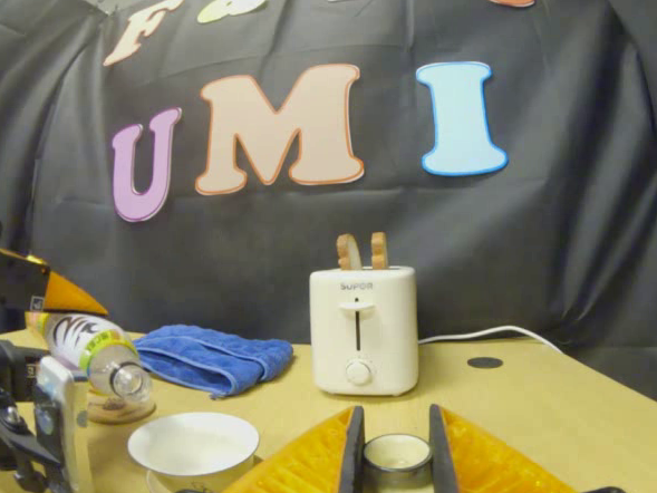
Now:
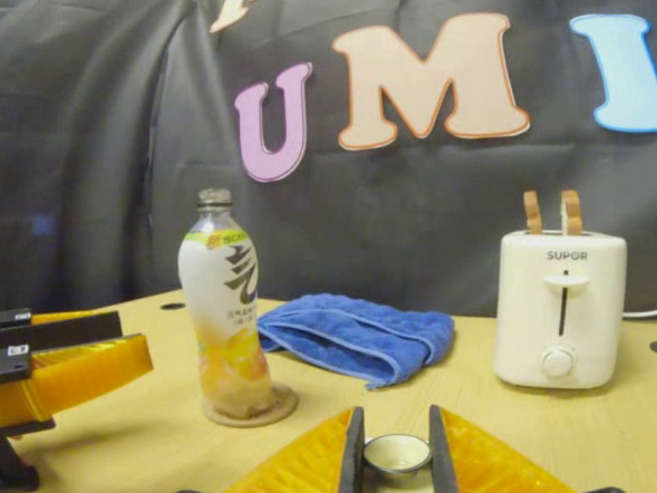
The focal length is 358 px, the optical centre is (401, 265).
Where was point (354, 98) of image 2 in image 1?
[211, 146]
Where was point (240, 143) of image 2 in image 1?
[113, 182]
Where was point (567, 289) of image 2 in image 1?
[358, 312]
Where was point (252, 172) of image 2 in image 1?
[121, 212]
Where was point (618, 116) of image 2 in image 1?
[442, 161]
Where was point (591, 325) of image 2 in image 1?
[383, 341]
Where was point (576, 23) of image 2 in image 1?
[422, 72]
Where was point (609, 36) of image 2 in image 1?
[449, 84]
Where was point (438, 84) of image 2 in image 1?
[287, 133]
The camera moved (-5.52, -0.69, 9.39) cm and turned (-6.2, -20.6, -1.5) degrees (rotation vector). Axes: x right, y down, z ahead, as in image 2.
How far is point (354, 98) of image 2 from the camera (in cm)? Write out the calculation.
In image 1: (211, 146)
Lens distortion: too large to triangulate
Depth ≈ 65.9 cm
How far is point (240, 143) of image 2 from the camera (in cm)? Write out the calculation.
In image 1: (113, 182)
Lens distortion: too large to triangulate
Depth ≈ 76.9 cm
